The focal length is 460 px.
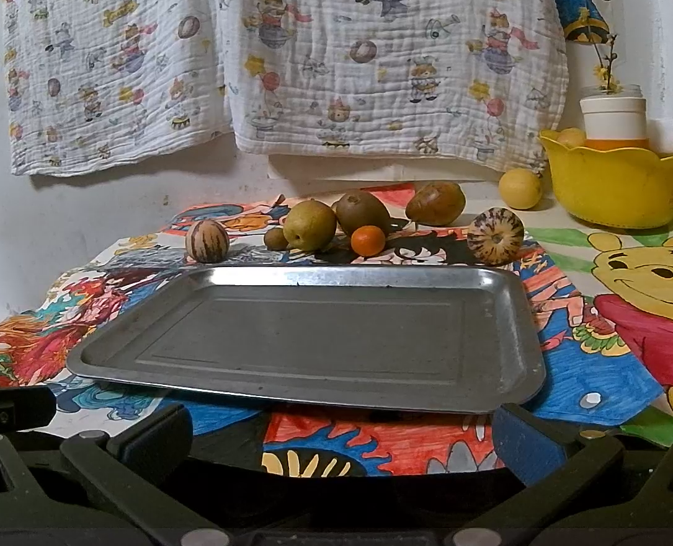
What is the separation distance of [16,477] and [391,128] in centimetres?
61.1

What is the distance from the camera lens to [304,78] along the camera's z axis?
23.44 inches

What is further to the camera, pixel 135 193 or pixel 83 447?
pixel 135 193

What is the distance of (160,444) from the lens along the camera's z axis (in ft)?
0.336

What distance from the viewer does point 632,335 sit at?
10.31 inches

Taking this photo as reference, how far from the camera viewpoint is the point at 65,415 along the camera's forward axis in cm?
24.2

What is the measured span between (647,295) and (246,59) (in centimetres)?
54.1

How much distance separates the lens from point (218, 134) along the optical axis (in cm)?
67.6

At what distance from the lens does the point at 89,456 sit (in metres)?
0.074

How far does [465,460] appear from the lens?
7.36 inches

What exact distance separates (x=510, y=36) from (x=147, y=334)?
54.8cm

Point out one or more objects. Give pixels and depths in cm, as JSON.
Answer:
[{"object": "white-and-orange jar", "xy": [614, 123], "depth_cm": 43.1}, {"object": "small orange tangerine", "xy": [367, 241], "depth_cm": 45.5}, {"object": "yellow scalloped plastic bowl", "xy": [618, 185], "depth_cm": 41.9}, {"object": "yellow-green pear", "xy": [309, 224], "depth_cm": 47.2}]

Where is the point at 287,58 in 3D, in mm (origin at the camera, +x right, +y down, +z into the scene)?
(-67, -292, 582)

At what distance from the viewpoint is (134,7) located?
616 millimetres

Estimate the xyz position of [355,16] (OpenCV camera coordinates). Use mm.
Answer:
(25, -349, 562)

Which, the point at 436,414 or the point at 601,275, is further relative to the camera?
the point at 601,275

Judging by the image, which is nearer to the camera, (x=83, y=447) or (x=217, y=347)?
(x=83, y=447)

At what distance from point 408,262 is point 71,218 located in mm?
698
